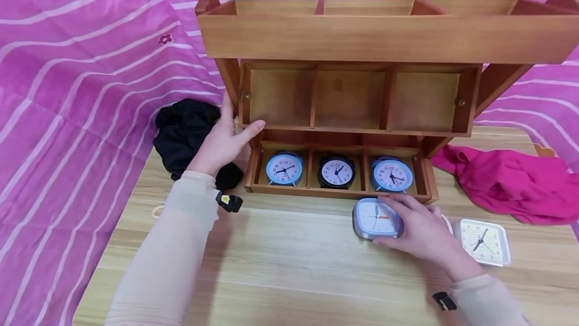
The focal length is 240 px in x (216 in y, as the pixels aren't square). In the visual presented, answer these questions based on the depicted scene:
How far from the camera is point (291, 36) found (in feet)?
0.886

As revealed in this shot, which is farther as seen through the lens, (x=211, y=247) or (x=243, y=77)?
(x=211, y=247)

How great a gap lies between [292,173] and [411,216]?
0.878ft

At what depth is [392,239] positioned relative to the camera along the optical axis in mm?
448

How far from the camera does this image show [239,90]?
42.2 cm

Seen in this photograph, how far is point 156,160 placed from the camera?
2.091 ft

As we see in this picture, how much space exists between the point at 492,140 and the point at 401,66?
44.2 centimetres

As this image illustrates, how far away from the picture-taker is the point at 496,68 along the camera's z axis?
351 millimetres

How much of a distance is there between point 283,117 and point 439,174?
0.423 metres

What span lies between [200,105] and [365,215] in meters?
0.515

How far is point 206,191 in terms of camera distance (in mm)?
365

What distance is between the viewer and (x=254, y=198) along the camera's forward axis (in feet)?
1.926

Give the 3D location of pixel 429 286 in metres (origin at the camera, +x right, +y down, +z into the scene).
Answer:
(0.275, 0.267, 0.480)

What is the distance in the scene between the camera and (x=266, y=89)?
0.462 m

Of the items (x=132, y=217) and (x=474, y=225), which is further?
(x=132, y=217)

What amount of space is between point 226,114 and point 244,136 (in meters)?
0.057

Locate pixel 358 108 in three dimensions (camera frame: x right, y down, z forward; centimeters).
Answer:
(13.0, -11.6, 46.0)

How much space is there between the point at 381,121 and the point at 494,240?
352 mm

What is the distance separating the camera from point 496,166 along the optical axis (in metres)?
0.485

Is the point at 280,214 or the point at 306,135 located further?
the point at 306,135

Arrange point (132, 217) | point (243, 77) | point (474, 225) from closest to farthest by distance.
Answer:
1. point (243, 77)
2. point (474, 225)
3. point (132, 217)

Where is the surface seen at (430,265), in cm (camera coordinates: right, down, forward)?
(29.4, 23.5, 50.9)

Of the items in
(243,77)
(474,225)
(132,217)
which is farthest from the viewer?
(132,217)
